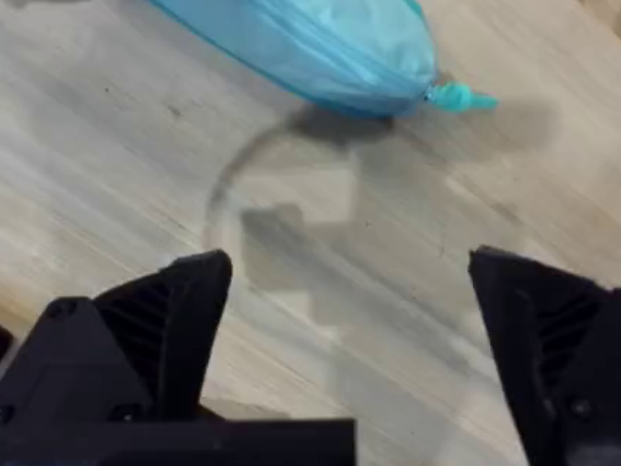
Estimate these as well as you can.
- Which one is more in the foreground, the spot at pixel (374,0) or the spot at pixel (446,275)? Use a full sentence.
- Of the spot at pixel (374,0) and the spot at pixel (446,275), the shallower in depth is the spot at pixel (374,0).
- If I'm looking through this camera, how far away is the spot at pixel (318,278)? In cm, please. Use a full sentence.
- The depth at the spot at pixel (318,278) is 37.3 centimetres.
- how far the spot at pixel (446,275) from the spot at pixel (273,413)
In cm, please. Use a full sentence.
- The spot at pixel (446,275) and the spot at pixel (273,413) are 16.5 centimetres apart.
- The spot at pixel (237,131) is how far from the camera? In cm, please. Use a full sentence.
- Relative to the camera, the spot at pixel (237,131) sits at a depth of 35.0 centimetres.
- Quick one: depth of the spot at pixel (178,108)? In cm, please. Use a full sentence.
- The spot at pixel (178,108) appears at a camera distance of 34.8 centimetres.
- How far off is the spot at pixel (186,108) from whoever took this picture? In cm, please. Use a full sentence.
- The camera is separated from the spot at pixel (186,108) by 34.7 centimetres.
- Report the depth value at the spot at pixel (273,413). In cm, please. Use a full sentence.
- In this image, the depth of the spot at pixel (273,413) is roughly 39.9 centimetres.
